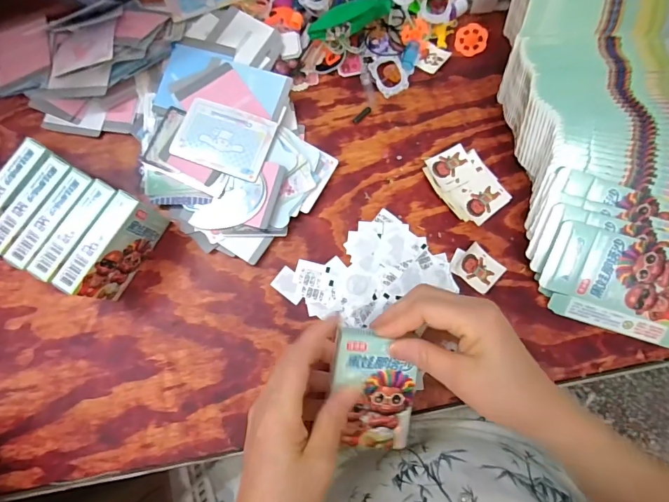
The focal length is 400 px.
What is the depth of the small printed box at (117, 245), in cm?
35.6
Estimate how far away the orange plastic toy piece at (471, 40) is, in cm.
42.0
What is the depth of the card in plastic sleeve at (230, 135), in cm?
38.3
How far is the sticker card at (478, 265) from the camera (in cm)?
37.5
